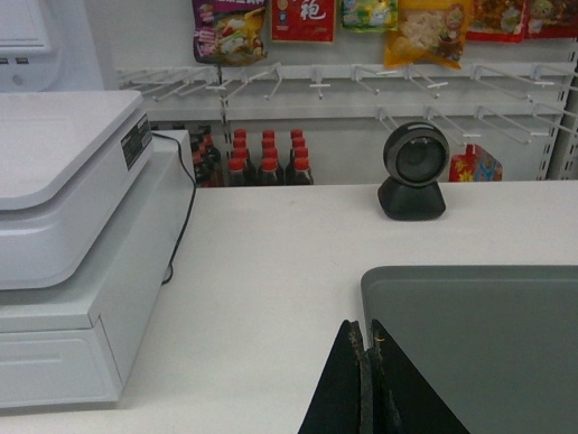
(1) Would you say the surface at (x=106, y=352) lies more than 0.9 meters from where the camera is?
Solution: No.
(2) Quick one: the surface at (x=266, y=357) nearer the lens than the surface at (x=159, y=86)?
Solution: Yes.
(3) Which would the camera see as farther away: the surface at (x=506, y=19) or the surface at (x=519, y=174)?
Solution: The surface at (x=519, y=174).
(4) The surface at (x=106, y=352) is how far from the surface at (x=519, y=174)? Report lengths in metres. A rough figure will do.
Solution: About 1.19 meters.
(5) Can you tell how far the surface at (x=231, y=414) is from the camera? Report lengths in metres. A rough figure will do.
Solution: About 0.37 meters.
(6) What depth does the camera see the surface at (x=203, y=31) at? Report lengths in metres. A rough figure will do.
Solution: About 1.02 meters.
